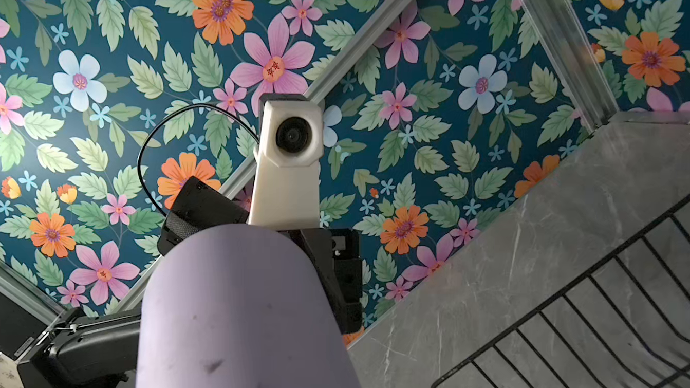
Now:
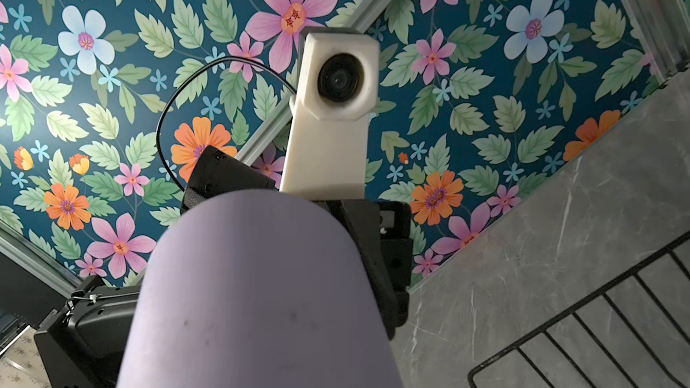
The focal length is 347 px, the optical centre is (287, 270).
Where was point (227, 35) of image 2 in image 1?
[213, 81]
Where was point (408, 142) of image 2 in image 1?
[378, 178]
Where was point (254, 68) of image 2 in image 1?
[237, 110]
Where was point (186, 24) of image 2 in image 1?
[176, 70]
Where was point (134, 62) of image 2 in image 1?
[126, 102]
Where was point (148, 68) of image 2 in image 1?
[139, 107]
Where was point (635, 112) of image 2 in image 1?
[570, 157]
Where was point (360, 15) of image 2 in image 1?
[332, 69]
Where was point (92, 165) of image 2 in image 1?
[79, 194]
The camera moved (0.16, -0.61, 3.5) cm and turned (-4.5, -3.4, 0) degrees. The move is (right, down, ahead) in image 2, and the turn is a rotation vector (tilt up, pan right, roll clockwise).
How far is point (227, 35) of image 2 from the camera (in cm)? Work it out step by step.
Same point in image 1: (213, 81)
Lens distortion: small, but non-square pixels can throw off triangulation
Estimated depth ~ 55.6 cm
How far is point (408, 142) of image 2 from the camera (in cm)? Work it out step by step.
Same point in image 1: (378, 178)
Lens distortion: small, but non-square pixels can throw off triangulation
Estimated depth ~ 62.4 cm
